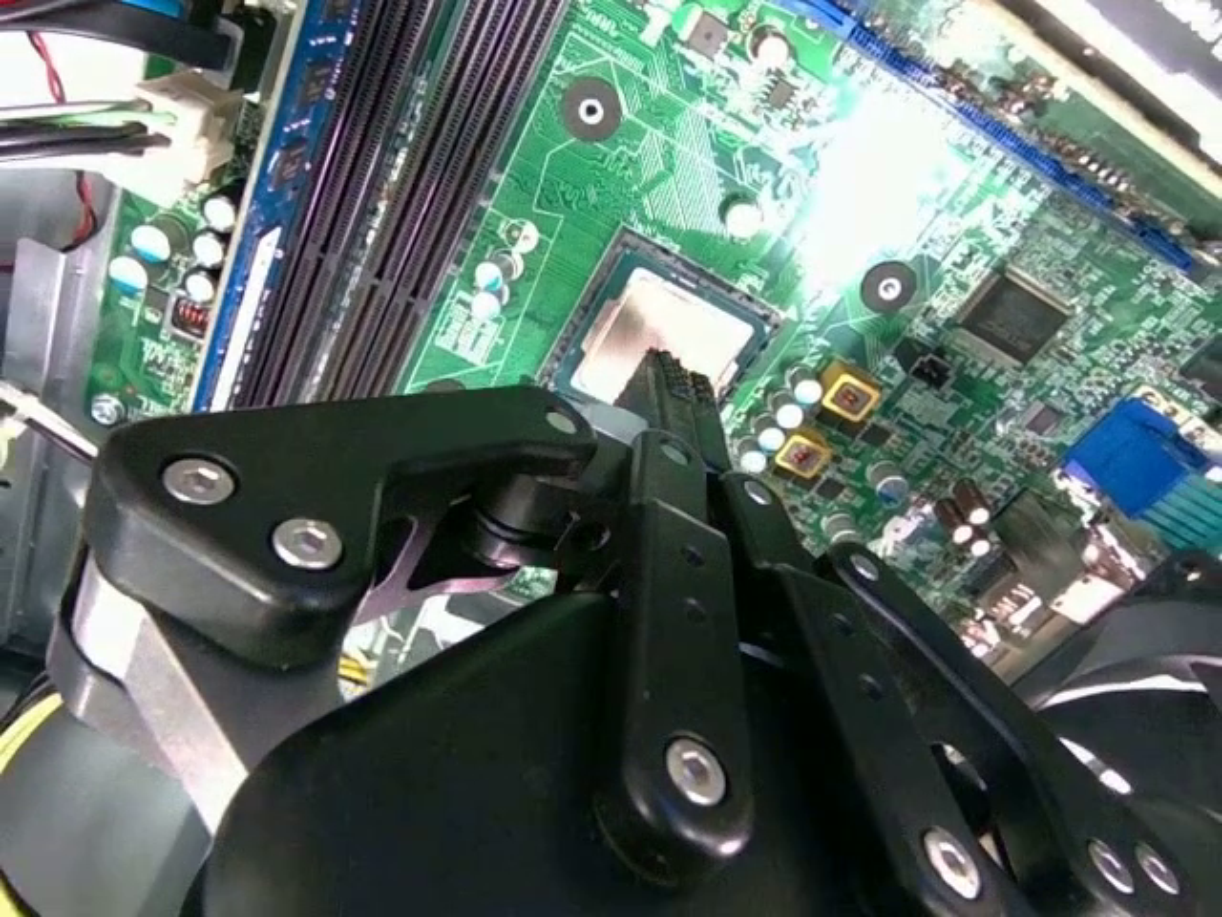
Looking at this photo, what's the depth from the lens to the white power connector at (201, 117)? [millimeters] 133 mm
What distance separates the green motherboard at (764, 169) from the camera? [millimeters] 155 mm
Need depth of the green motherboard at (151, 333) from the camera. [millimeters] 177 mm
